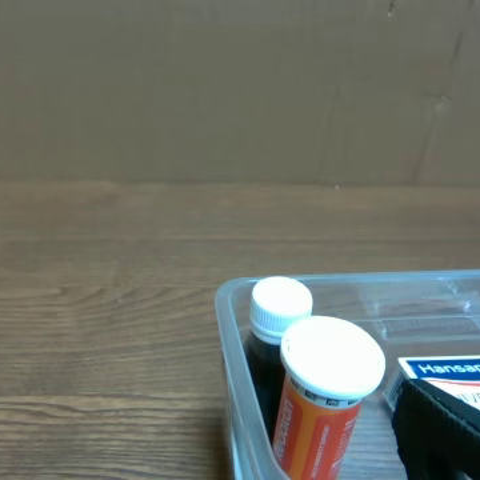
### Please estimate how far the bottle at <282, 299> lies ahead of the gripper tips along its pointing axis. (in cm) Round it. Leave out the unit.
10

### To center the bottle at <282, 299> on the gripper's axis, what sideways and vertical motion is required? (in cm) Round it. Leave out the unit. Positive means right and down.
[+5, +4]

